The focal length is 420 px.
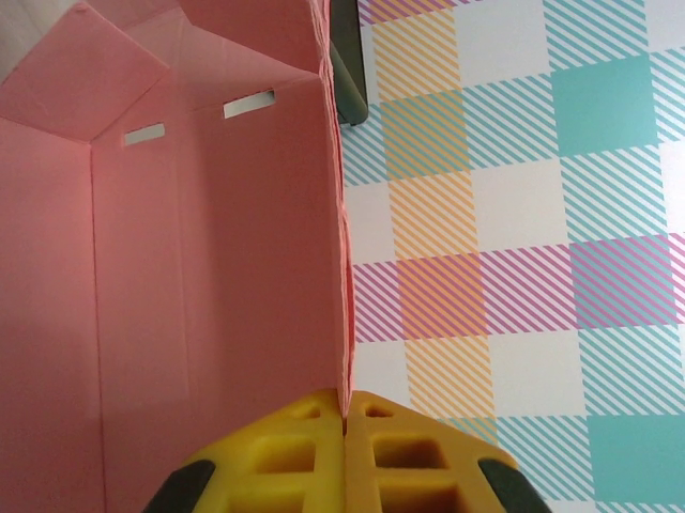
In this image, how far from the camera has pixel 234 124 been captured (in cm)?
13.7

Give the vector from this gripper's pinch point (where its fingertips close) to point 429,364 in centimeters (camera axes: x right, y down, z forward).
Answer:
(9.6, 7.9, 35.3)

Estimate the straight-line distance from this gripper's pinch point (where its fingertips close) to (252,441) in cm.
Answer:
2.8

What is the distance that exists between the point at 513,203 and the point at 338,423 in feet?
1.319

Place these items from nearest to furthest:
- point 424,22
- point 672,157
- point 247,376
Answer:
point 247,376 → point 672,157 → point 424,22

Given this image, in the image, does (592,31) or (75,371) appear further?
(592,31)

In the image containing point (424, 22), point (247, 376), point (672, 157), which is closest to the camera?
point (247, 376)

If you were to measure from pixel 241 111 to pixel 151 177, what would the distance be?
41 mm

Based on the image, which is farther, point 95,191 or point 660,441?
point 660,441

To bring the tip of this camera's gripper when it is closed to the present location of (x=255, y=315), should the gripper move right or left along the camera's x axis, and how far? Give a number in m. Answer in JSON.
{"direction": "left", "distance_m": 0.028}

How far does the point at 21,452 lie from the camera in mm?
136

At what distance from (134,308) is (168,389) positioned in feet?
0.103

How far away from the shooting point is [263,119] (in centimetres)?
13.4

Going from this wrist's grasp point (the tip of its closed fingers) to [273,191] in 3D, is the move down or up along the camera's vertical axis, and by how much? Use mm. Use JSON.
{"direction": "up", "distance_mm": 56}

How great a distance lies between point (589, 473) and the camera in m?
0.411

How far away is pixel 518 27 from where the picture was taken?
422mm

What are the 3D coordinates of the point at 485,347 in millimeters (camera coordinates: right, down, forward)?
(153, 93, 433)

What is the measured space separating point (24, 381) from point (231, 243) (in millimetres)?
81

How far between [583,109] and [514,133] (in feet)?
0.220

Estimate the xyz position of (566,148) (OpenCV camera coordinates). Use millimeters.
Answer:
(227, -109, 413)

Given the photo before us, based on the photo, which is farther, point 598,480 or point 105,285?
point 598,480

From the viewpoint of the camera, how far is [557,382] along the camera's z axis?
0.417m

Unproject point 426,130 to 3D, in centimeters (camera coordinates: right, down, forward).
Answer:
(9.4, -13.5, 44.5)

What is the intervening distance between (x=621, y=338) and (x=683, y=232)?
0.114m

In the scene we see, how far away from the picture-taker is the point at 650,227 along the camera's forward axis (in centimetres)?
39.5

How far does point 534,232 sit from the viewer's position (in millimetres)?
420

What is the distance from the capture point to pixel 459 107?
0.436 meters
